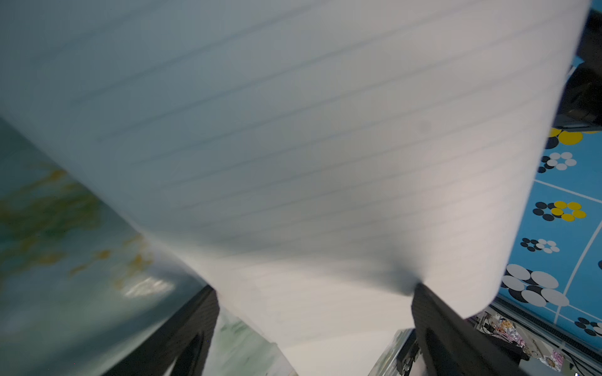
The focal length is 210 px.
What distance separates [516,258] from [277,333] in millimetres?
727

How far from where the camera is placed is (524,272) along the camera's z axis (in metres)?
0.568

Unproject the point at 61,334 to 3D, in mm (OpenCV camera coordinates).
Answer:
(-78, 46, 66)

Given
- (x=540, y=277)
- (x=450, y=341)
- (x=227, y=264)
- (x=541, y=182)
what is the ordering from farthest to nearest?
(x=540, y=277) → (x=541, y=182) → (x=227, y=264) → (x=450, y=341)

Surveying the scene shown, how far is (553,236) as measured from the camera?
1.569 feet

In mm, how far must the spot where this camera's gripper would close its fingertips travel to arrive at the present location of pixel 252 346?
63

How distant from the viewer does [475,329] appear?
0.067 metres

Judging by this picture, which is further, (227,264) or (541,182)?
(541,182)

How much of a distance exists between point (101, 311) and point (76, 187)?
0.042m

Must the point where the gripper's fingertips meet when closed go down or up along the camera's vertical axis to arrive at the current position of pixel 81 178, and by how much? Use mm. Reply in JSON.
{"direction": "up", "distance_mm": 50}

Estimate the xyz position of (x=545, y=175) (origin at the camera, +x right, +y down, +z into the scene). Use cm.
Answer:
(49.1, -0.3, 43.9)

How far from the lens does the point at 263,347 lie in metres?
0.132

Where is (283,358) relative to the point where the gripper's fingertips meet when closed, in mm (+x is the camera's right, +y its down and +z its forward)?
(-19, 71, 55)

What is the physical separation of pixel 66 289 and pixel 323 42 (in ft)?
0.327

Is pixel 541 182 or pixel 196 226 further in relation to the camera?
pixel 541 182

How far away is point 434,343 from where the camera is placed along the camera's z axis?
0.264ft

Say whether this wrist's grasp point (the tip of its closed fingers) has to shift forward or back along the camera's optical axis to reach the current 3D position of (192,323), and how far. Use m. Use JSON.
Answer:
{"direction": "back", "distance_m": 0.018}

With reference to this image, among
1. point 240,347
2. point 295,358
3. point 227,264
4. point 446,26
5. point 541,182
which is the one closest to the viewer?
point 446,26

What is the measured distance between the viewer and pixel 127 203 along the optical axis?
2.67 inches

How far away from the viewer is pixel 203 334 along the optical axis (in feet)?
0.283

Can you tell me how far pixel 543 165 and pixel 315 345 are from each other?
0.566 meters

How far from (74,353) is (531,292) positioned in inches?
34.93

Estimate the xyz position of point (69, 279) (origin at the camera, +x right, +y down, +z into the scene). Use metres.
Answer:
(-0.073, 0.029, 0.064)

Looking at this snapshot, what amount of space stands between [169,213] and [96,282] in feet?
0.093

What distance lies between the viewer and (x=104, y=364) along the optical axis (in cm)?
7.7

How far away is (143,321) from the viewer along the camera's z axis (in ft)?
0.266

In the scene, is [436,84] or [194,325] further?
[194,325]
